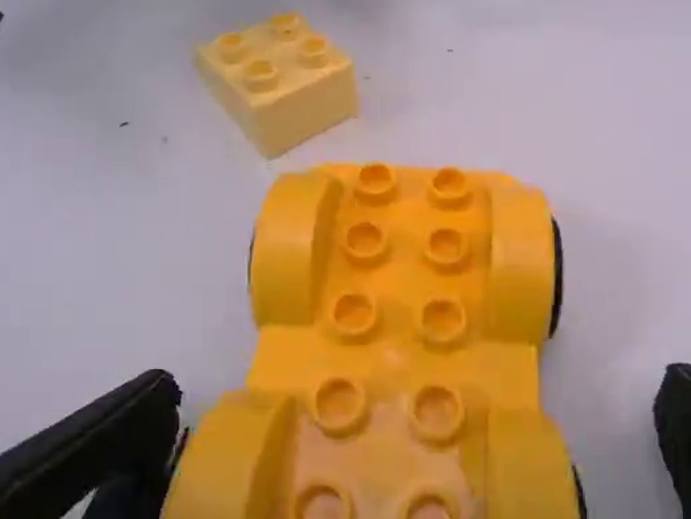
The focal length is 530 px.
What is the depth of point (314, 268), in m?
0.10
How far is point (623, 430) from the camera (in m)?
0.10
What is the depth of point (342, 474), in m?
0.08
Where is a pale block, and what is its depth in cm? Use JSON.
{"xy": [282, 76], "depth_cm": 14.3}
